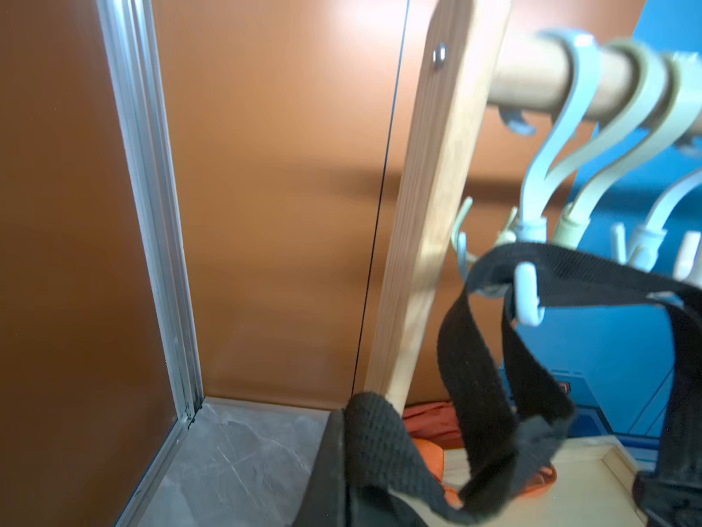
### Judge whether the surface at <264, 152> lies more than 20 centimeters away from the camera.
1. Yes
2. No
1

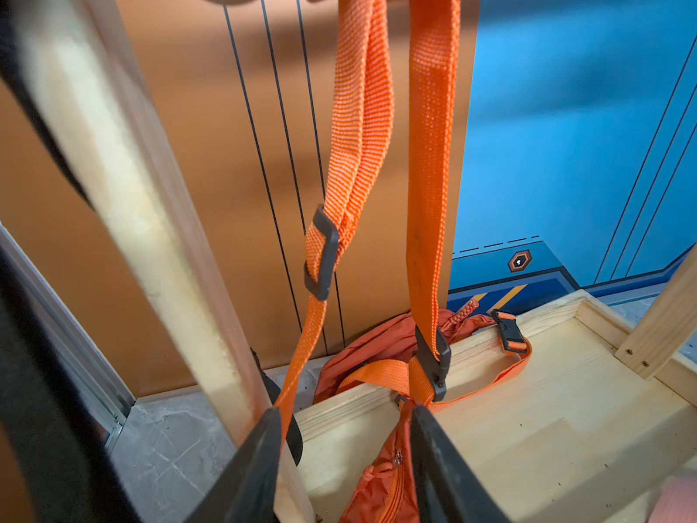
### Judge whether the surface at <160, 83> lies more than 10 centimeters away from the camera.
1. No
2. Yes
2

